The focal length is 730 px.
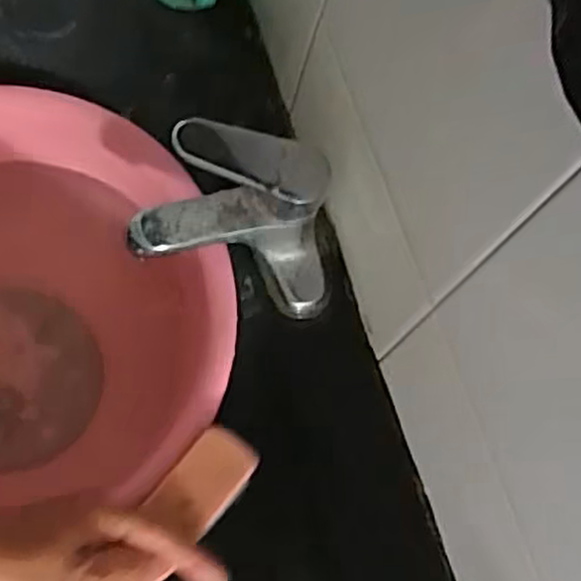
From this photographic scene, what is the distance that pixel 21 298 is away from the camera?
56.1 centimetres

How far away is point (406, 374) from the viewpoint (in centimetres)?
49.5

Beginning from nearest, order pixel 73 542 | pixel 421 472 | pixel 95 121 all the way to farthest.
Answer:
pixel 73 542 → pixel 421 472 → pixel 95 121

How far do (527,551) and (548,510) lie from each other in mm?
27

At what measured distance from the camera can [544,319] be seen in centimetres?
46.7

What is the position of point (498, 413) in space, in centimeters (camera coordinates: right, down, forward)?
(12.1, 7.7, 47.2)

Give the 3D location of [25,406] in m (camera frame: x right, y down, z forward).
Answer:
(-0.212, 0.093, 0.545)

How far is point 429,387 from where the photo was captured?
0.488 m

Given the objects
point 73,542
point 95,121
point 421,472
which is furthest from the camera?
point 95,121

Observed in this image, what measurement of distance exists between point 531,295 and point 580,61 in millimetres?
260

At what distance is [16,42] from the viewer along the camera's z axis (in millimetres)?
556

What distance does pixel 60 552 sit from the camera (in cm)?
33.1

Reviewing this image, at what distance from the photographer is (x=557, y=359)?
1.525 feet

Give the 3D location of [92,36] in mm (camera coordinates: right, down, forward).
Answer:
(-159, -201, 574)

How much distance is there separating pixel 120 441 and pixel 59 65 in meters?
0.323

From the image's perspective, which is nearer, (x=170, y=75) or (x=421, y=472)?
(x=421, y=472)

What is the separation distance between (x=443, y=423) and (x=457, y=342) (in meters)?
0.052

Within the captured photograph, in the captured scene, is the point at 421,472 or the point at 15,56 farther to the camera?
the point at 15,56

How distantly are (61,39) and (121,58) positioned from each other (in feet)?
0.162

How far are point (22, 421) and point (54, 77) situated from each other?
0.273 metres

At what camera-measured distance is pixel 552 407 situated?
0.462 meters

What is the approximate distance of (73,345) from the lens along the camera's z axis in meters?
0.563
